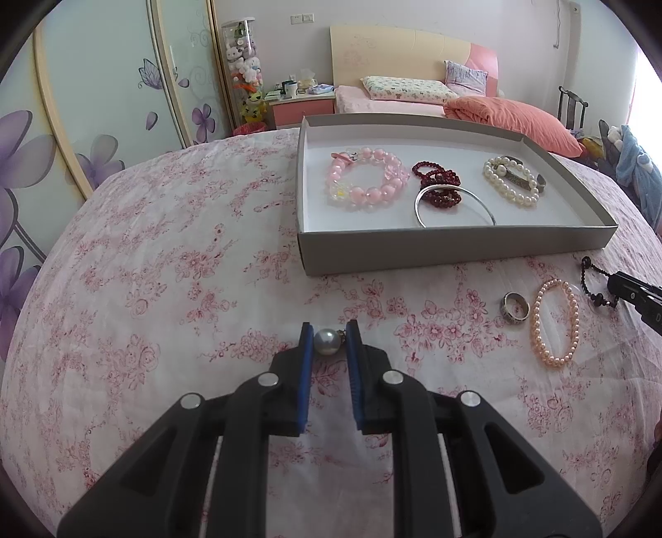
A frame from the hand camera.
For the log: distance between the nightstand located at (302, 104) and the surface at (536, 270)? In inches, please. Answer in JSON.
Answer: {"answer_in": 72.7}
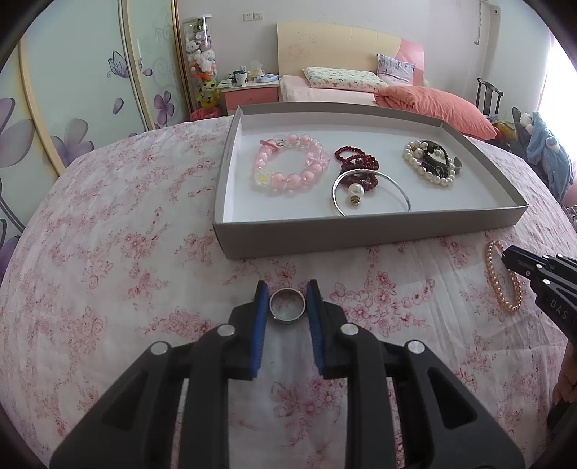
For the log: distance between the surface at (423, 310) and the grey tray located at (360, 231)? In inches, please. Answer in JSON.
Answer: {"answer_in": 2.7}
